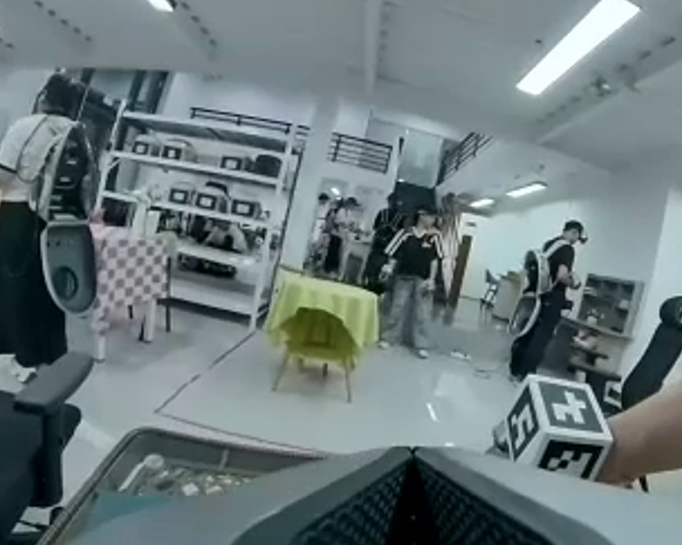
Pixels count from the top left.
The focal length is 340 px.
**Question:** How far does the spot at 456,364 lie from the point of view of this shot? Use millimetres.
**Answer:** The spot at 456,364 sits about 3340 millimetres away.

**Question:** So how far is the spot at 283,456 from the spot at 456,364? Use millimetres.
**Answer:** Close to 3127 millimetres.

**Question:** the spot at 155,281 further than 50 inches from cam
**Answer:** Yep.

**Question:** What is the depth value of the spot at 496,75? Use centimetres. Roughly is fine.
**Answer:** 273 centimetres or so.

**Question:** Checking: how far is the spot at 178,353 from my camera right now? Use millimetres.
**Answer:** Its depth is about 2453 millimetres.

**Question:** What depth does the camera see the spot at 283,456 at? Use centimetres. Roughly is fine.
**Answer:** Somewhere near 57 centimetres.

